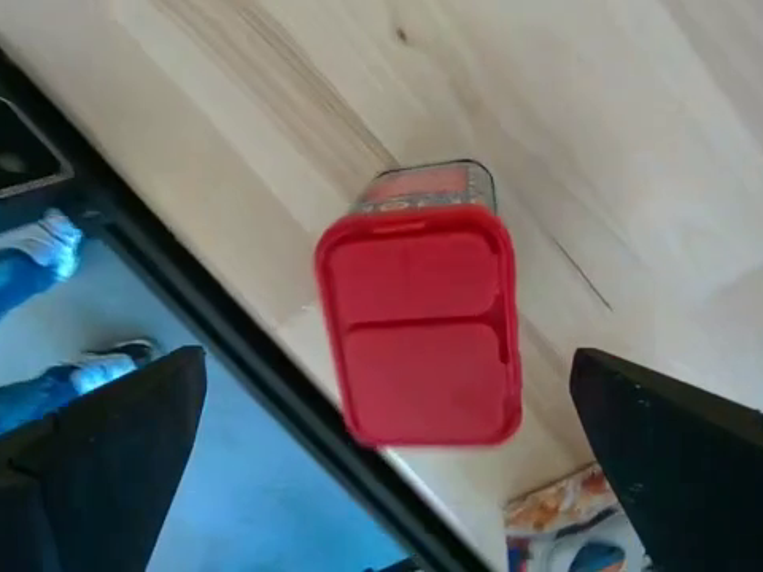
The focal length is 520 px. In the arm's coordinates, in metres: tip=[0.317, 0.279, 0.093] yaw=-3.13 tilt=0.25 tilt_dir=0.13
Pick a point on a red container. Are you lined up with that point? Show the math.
Red container: pixel (417, 253)
Going straight down, the gripper lands at: (408, 328)
Gap right in the image ≈ 0.001 m
Gap up in the image ≈ 0.019 m
Image right, in the arm's axes = (cos(yaw), sin(yaw)) = (cos(-3.13), sin(-3.13)) = (-1.000, -0.012)
Image up, in the arm's axes = (-sin(yaw), cos(yaw)) = (0.012, -1.000)
Move = gap right × image right + gap up × image up = 0.001 × (-1.000, -0.012) + 0.019 × (0.012, -1.000) = (-0.001, -0.019) m
Goal = tip + move = (0.317, 0.279) + (-0.001, -0.019) = (0.316, 0.260) m
Distance to move = √((-0.001)² + (-0.019)²) = 0.019 m
Lined up (within 0.02 m)? 0.019 < 0.02, so yes
